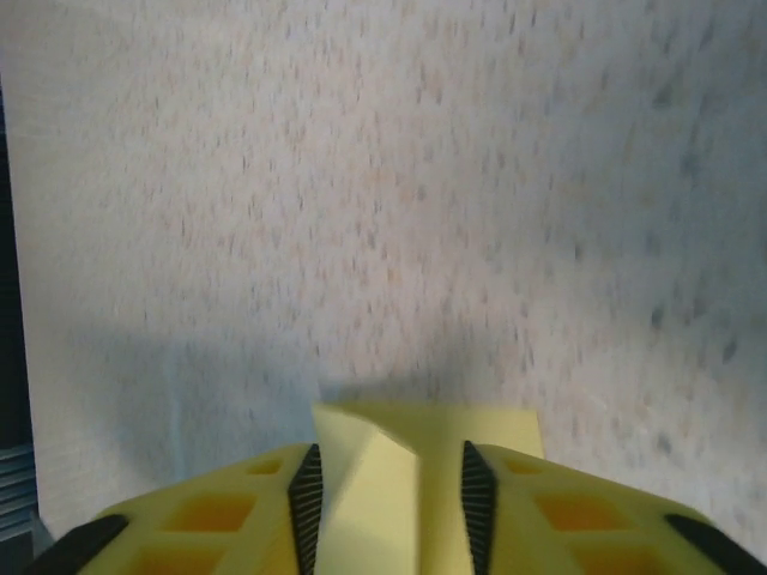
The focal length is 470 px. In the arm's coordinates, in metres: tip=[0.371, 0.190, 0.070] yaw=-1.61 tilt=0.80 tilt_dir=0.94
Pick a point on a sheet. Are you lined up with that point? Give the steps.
Sheet: at (414, 431)
Spot straight below the gripper: (527, 398)
Gap right in the picture ~ -0.042 m
Gap up in the picture ~ -0.020 m
Picture right, in the arm's axes = (cos(yaw), sin(yaw)) = (cos(-1.61), sin(-1.61)) = (-0.039, -0.999)
Picture up, in the arm's axes = (-sin(yaw), cos(yaw)) = (0.999, -0.039)
Move = gap right * picture right + gap up * picture up = -0.042 * (-0.039, -0.999) + (-0.020) * (0.999, -0.039) = (-0.018, 0.043) m
New position = tip + move = (0.371, 0.190) + (-0.018, 0.043) = (0.353, 0.233) m
Distance to move = sqrt((-0.018)**2 + 0.043**2) = 0.047 m
Lined up (within 0.02 m)? 0.047 >= 0.02, so no
